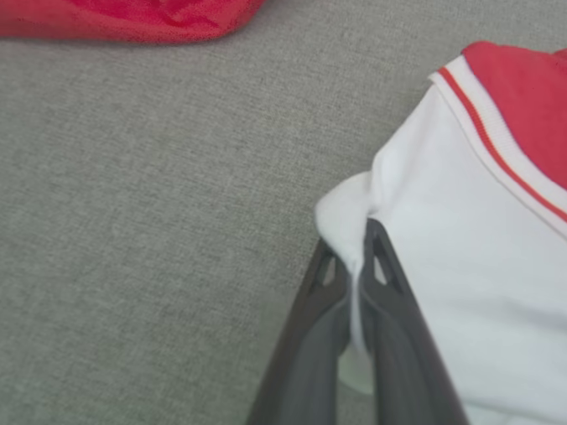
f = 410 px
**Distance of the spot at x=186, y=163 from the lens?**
~16.8 centimeters.

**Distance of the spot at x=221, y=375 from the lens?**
~13.6 centimeters.

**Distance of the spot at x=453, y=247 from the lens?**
~12.1 centimeters.

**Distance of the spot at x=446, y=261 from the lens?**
~11.9 centimeters.

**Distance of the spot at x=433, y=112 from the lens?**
~14.4 centimeters.

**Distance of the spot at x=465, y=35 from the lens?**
~19.2 centimeters.

